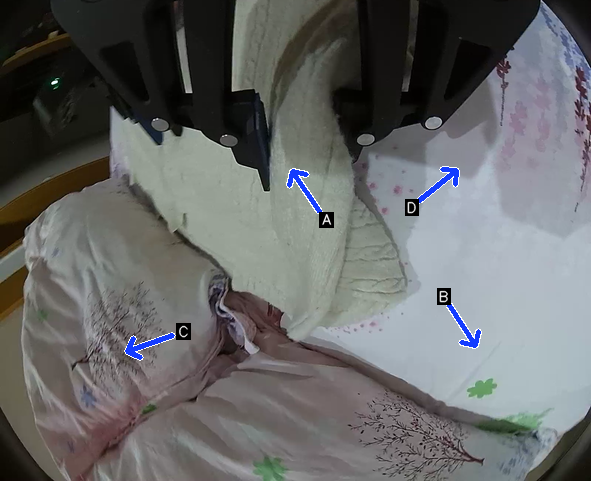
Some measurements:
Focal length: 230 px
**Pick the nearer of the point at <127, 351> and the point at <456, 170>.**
The point at <456, 170>

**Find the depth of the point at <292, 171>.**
9.6 cm

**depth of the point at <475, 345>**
10.2 cm

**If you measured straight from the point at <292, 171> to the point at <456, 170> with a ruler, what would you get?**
8.0 cm

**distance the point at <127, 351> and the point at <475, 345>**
29.3 cm

